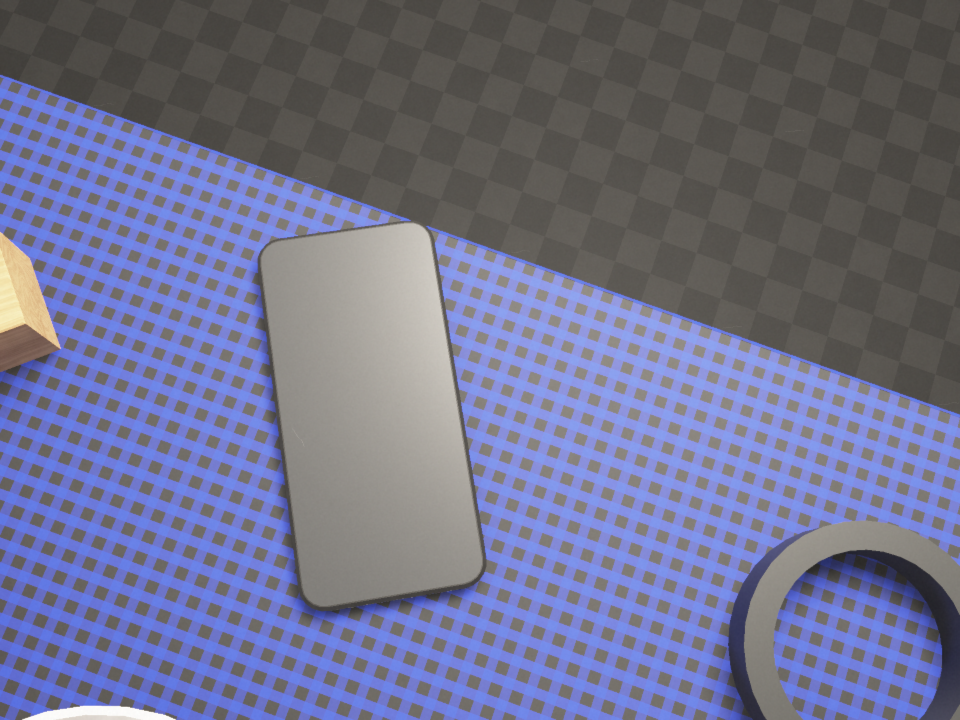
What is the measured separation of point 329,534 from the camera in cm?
44.9

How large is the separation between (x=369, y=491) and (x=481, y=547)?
50mm

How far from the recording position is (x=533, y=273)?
1.594 feet

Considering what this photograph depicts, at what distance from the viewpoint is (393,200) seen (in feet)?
4.793

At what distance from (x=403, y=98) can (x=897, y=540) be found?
1.163 m

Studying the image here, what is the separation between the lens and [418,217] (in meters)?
1.457

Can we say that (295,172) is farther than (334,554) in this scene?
Yes

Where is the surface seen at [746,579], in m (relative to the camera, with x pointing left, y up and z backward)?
(-0.108, -0.089, -0.458)

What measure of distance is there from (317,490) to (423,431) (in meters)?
0.049

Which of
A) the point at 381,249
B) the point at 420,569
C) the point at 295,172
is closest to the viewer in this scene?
the point at 420,569

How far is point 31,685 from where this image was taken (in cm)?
44.0

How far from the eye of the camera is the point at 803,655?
1.488ft

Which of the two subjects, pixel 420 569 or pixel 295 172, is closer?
pixel 420 569

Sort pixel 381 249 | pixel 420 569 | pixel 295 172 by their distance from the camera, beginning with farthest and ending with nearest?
pixel 295 172
pixel 381 249
pixel 420 569

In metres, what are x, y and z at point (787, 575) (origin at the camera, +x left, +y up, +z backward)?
(-0.119, -0.084, -0.437)

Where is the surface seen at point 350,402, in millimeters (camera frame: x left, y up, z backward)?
(53, -17, -462)

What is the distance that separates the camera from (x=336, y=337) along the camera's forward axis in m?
0.468

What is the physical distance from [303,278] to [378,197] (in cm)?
100.5

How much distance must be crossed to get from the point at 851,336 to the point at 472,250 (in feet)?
3.506

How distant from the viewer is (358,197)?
1.460m

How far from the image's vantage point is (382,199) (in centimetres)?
146.1

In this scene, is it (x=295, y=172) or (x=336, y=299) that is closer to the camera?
(x=336, y=299)

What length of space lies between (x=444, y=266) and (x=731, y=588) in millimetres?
180
